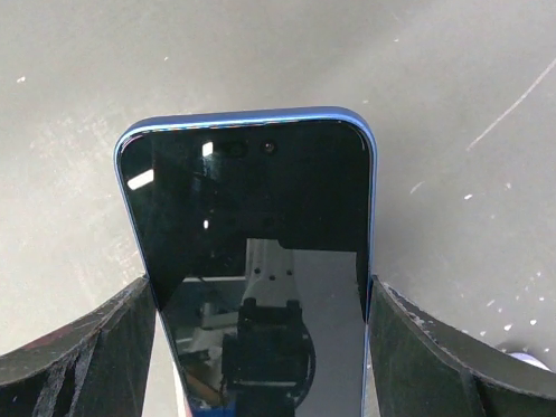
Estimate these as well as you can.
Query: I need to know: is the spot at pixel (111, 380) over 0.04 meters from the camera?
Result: yes
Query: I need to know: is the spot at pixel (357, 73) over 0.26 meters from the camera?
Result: no
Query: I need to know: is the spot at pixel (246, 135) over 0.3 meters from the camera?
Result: no
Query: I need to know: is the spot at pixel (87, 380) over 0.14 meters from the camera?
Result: no
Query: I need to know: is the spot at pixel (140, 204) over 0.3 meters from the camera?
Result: no
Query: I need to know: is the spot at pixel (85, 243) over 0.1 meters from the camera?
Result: yes
